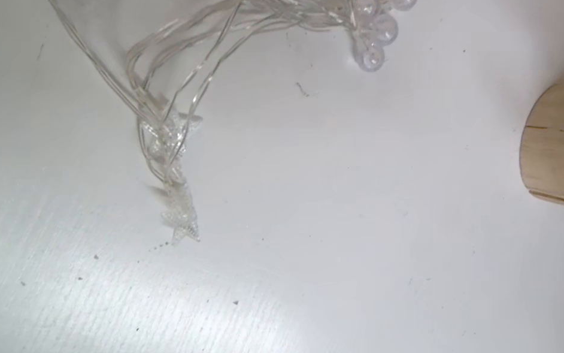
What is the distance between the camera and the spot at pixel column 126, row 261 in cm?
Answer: 20.6
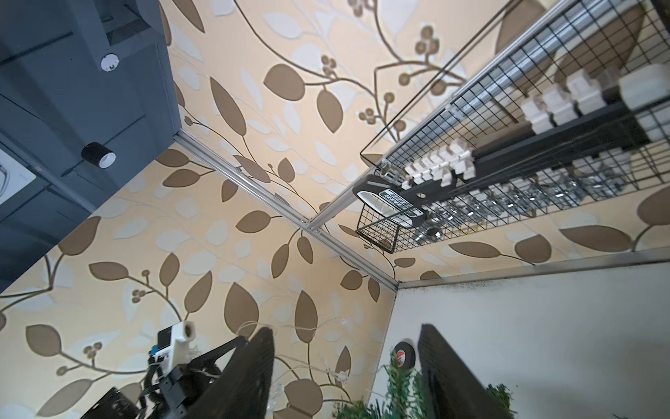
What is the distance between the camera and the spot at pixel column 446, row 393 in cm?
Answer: 6.2
